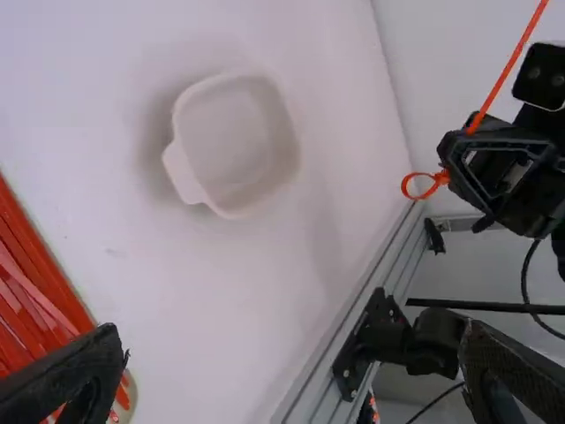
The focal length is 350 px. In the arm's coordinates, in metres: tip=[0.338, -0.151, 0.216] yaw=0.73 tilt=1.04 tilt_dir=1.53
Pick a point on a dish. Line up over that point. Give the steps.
Dish: pixel (231, 146)
Spot straight below the gripper: (39, 310)
Gap right in the image ≈ 0.177 m
Gap up in the image ≈ 0.185 m
Image right, in the arm's axes = (cos(yaw), sin(yaw)) = (cos(0.73), sin(0.73)) = (0.745, 0.667)
Image up, in the arm's axes = (-sin(yaw), cos(yaw)) = (-0.667, 0.745)
Move = gap right × image right + gap up × image up = 0.177 × (0.745, 0.667) + 0.185 × (-0.667, 0.745) = (0.008, 0.256) m
Target = tip + move = (0.338, -0.151) + (0.008, 0.256) = (0.346, 0.105) m
Distance to move = √(0.008² + 0.256²) = 0.256 m
Lined up to begin with (within 0.02 m)? 0.256 ≥ 0.02, so no
